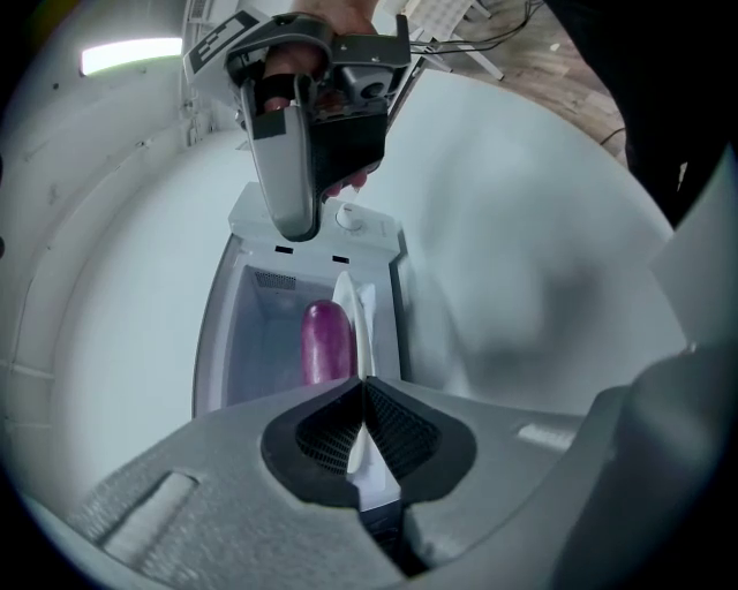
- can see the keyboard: no
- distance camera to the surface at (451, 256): 0.193 m
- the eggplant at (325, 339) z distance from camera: 0.137 m
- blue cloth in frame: no
